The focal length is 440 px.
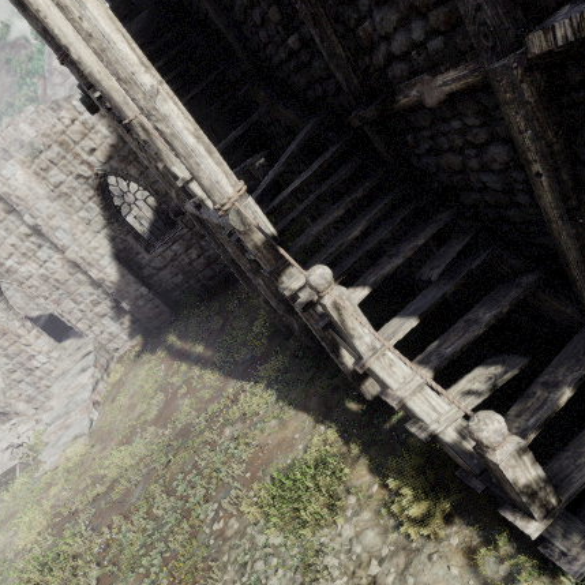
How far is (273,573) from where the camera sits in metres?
5.68

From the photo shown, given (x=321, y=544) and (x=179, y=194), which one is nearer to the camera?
(x=321, y=544)

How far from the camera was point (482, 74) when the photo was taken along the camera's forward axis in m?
3.78

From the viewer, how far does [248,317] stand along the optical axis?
14.1 meters

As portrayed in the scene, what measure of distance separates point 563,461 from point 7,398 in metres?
22.7

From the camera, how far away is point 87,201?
53.6 ft

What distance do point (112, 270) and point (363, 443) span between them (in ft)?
44.6

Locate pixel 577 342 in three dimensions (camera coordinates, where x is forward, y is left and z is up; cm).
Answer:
(440, -300, -55)

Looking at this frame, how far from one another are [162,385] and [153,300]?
393 cm

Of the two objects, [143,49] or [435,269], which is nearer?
[435,269]

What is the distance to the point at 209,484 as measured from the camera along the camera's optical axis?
27.3 ft

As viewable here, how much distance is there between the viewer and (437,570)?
4.34 meters

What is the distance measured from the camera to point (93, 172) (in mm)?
15890

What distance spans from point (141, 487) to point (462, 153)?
9677 mm

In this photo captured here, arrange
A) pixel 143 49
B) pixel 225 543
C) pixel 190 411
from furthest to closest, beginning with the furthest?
pixel 190 411, pixel 143 49, pixel 225 543

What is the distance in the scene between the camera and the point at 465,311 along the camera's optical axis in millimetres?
7360

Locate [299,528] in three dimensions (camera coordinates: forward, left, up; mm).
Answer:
(6004, -104, -3470)

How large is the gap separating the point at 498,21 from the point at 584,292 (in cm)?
260

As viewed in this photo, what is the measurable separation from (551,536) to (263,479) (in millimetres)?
4853

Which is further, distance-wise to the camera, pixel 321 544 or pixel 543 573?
pixel 321 544

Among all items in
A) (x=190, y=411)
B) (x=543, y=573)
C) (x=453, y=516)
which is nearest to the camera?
(x=543, y=573)

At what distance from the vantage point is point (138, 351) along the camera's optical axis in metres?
17.7

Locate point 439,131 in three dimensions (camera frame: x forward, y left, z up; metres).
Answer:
(4.86, -1.60, 1.69)
